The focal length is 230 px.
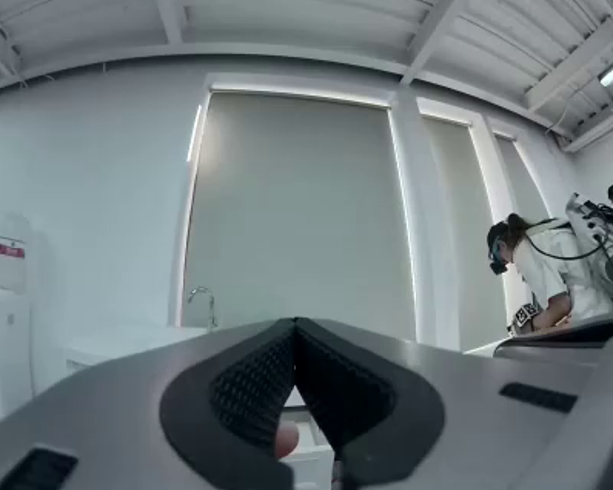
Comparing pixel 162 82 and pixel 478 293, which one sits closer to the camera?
pixel 162 82

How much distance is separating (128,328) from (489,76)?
3.351m

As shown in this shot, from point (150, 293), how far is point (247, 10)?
189.2 cm

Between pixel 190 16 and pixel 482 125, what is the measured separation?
8.614 feet

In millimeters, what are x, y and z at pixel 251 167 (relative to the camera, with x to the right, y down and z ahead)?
(-356, -503, 1422)

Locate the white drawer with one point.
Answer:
[311,476]

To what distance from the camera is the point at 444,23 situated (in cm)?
102.3

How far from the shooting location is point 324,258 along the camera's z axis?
4.675 feet

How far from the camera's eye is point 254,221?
137.9 centimetres

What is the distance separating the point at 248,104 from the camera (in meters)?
1.481

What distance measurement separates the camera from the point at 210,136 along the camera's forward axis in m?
1.398

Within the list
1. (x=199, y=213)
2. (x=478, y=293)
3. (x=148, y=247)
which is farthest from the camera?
(x=478, y=293)

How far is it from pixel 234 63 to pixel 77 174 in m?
1.364

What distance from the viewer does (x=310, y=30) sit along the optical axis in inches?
48.78

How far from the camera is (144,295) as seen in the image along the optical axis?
1.073m

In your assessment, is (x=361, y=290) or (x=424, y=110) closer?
(x=361, y=290)

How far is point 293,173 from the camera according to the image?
4.804 ft

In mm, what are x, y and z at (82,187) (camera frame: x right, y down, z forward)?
(-1398, -311, 1059)
